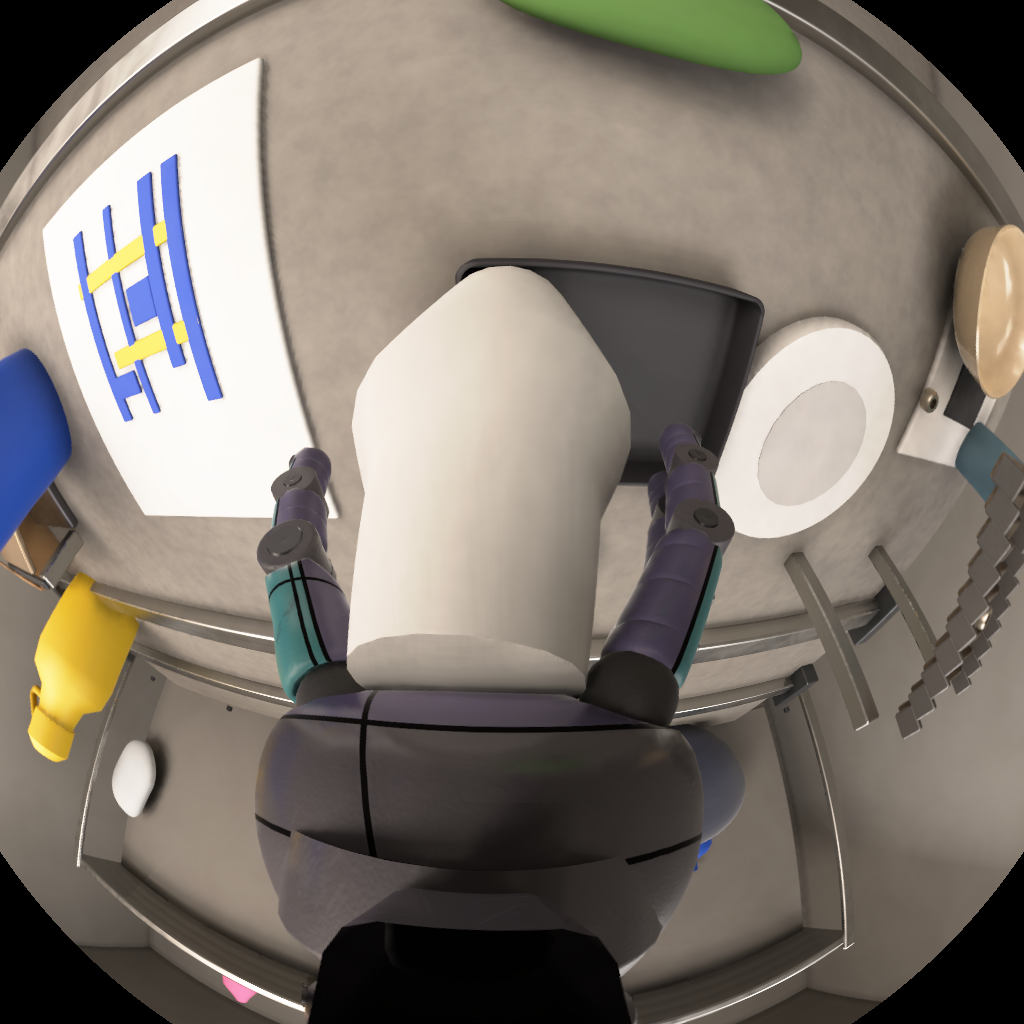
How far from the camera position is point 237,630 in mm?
364

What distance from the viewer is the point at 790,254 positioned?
130mm

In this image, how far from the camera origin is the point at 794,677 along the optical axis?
56.5cm

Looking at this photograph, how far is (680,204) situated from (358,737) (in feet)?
0.723

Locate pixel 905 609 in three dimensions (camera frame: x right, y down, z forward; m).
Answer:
(0.454, 0.113, 0.242)

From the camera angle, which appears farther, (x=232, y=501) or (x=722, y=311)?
(x=232, y=501)

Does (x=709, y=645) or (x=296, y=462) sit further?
(x=709, y=645)

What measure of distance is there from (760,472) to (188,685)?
4.611ft

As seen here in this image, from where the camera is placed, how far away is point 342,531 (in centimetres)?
27.5

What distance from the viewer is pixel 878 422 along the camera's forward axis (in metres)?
0.181

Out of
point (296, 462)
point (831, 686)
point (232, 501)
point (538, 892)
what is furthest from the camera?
point (831, 686)

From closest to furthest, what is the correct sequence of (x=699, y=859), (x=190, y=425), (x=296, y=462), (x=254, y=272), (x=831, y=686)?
(x=296, y=462) < (x=254, y=272) < (x=190, y=425) < (x=699, y=859) < (x=831, y=686)

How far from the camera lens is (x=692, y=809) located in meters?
0.026

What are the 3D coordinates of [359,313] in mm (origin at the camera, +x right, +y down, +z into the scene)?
(-81, -105, 165)

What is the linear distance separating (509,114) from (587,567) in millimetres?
194

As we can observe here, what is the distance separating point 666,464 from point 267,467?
255 mm

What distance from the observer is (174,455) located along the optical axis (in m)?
0.210

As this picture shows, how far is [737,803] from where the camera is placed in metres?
0.570

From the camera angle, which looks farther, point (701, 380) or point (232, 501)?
point (232, 501)

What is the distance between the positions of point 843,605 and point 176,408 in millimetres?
803

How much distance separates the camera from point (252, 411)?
0.634 ft

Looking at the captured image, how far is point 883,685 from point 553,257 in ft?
5.988

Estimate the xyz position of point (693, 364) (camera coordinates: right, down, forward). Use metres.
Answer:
(0.103, -0.084, 0.182)
